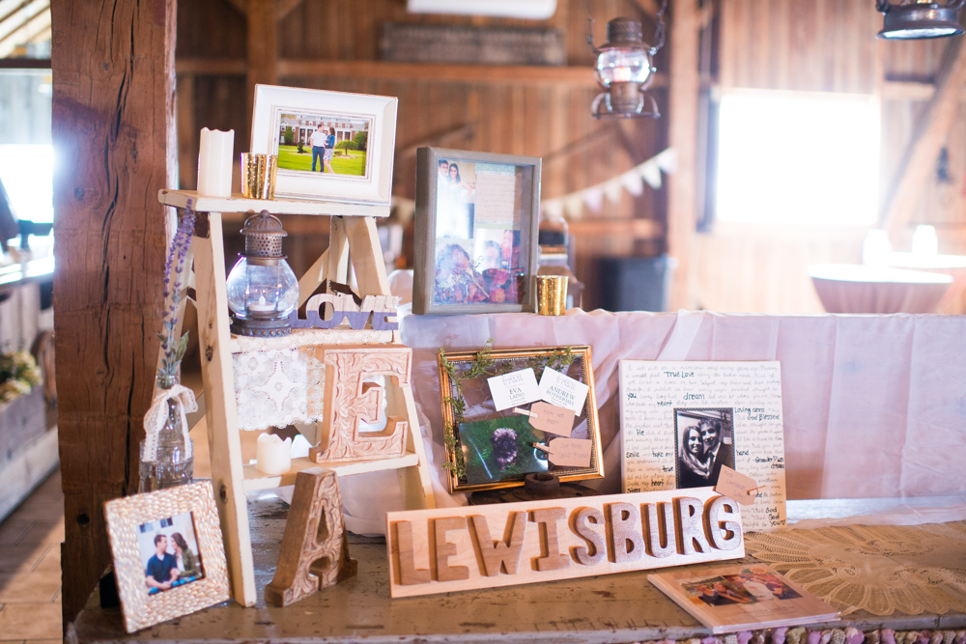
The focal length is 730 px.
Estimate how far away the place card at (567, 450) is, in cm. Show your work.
Opposite edges: (549, 450), (591, 453)
Actual span ≈ 9.6 cm
Span in the image = √((591 − 549)² + (453 − 450)²) = 42 px
Depth = focal length × actual span / span in the image = 730 × 9.6 / 42 = 166.9 cm
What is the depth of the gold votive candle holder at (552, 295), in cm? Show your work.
Opposite edges: (552, 275), (552, 315)
Actual span ≈ 9.6 cm
Span in the image = 315 − 275 = 40 px
Depth = focal length × actual span / span in the image = 730 × 9.6 / 40 = 175.2 cm
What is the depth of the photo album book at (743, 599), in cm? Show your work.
Opposite edges: (647, 576), (838, 617)
Actual span ≈ 36.6 cm
Span in the image = √((838 − 647)² + (617 − 576)²) = 195 px
Depth = focal length × actual span / span in the image = 730 × 36.6 / 195 = 137.0 cm
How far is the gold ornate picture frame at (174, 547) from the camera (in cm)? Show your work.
Opposite edges: (154, 491), (181, 616)
Actual span ≈ 22.0 cm
Span in the image = √((181 − 154)² + (616 − 491)²) = 128 px
Depth = focal length × actual span / span in the image = 730 × 22.0 / 128 = 125.5 cm
